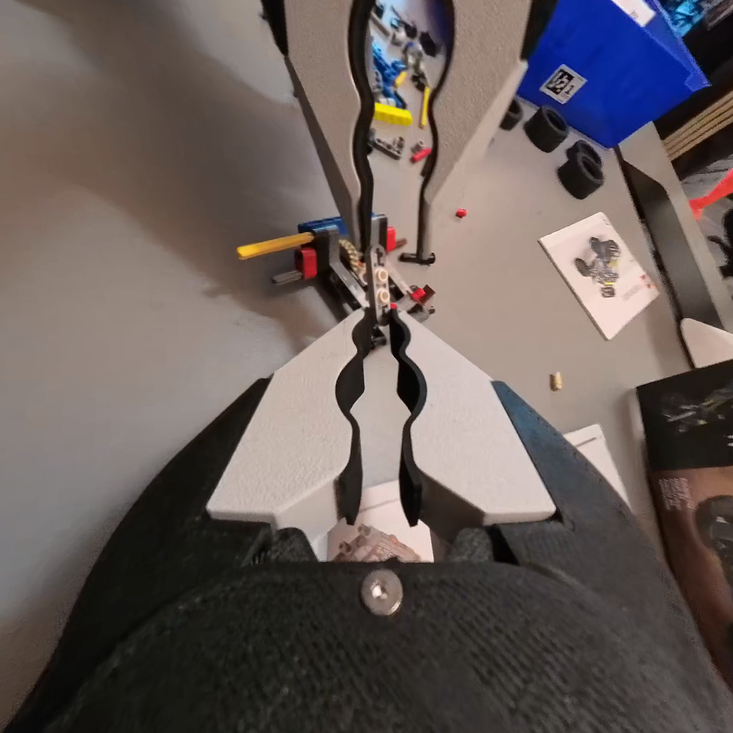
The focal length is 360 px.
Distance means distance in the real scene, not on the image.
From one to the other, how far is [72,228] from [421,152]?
22.5 centimetres

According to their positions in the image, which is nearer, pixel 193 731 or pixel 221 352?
pixel 193 731

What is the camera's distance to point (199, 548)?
61mm

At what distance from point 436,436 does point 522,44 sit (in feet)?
0.341

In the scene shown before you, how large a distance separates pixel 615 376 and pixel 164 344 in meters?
0.313

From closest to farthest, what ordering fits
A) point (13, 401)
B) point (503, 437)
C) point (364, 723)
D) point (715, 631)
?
point (364, 723), point (503, 437), point (13, 401), point (715, 631)

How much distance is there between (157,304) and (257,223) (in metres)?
0.067

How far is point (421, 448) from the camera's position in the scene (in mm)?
76

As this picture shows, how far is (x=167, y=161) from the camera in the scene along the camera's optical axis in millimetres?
176

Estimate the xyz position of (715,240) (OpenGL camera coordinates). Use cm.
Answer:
(190.4, 69.2, -182.0)

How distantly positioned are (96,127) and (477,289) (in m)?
0.228

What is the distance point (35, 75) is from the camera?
162mm

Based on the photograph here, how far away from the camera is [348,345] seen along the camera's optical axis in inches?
4.24

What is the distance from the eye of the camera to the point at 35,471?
0.123 meters

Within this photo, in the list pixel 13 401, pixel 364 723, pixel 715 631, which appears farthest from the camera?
pixel 715 631

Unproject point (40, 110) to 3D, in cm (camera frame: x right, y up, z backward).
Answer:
(-14.6, 11.6, -15.8)

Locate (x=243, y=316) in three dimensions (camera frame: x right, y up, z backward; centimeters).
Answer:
(-5.7, 2.4, -16.8)

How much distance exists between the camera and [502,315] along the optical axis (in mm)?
246

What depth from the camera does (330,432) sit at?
0.081 meters

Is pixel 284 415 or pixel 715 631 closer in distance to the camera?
pixel 284 415

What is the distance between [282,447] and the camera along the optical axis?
78mm

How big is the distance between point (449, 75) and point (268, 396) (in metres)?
0.101

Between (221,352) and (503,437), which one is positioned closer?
(503,437)
